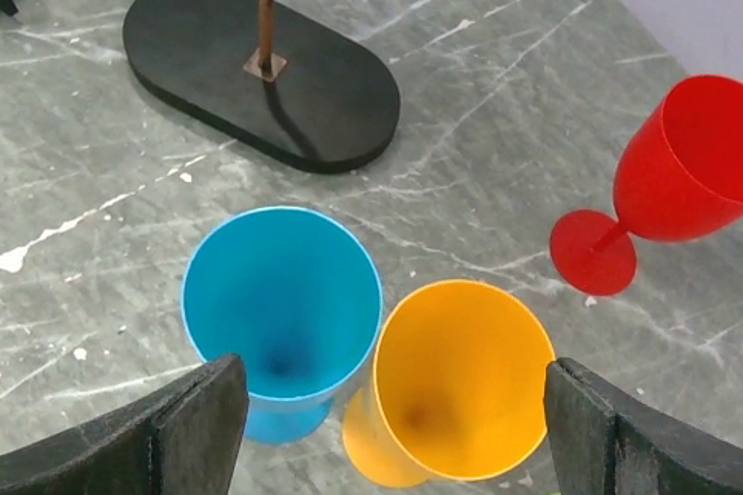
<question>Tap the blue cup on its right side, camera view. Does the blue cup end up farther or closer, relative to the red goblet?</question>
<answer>farther</answer>
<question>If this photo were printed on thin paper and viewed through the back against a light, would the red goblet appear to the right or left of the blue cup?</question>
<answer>left</answer>
